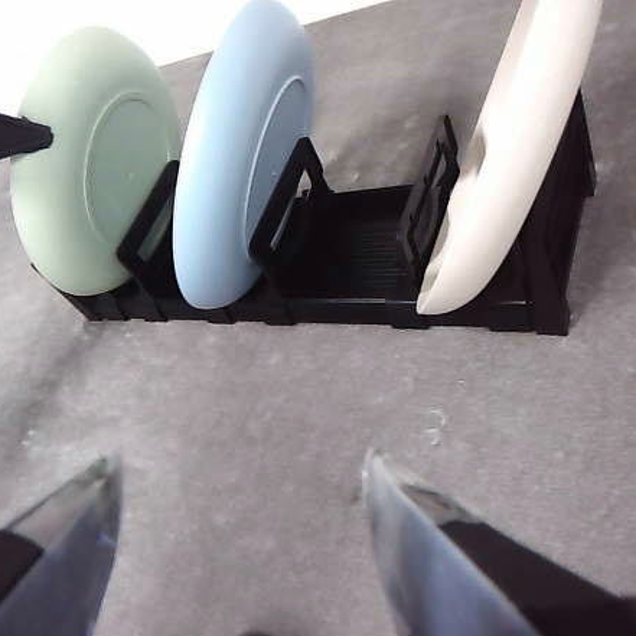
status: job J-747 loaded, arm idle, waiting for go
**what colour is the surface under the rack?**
mottled grey

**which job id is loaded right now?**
J-747

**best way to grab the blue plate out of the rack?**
Pinch it by its exposed upper rim and lift it straight up along the slot so it doesn't catch on the dividers.

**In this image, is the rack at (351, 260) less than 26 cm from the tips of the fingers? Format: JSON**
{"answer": false}

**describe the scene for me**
A black rack with upright dividers stands on a grey surface, holding several pieces of pastel dishware on edge. There's an open gap toward the middle of the rack. Two gripper fingertips poke in at the bottom of the frame.

